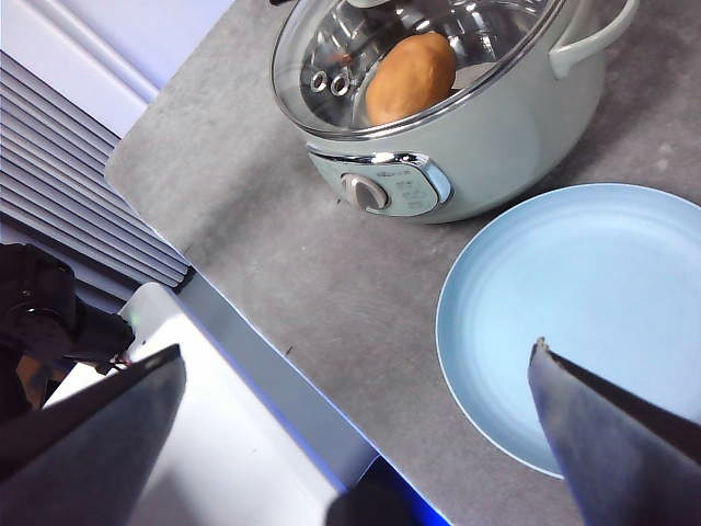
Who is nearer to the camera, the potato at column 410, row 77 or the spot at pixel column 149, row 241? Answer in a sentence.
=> It looks like the potato at column 410, row 77 is nearer.
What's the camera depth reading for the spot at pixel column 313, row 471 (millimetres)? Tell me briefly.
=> Looks like 398 mm.
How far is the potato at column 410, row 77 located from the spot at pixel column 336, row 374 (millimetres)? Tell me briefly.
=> Looks like 249 mm.
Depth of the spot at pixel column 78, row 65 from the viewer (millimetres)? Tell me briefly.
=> About 1261 mm from the camera.
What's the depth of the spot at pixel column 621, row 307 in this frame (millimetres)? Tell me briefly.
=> Depth: 331 mm.
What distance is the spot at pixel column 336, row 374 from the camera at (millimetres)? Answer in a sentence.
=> The camera is 420 mm from the spot at pixel column 336, row 374.
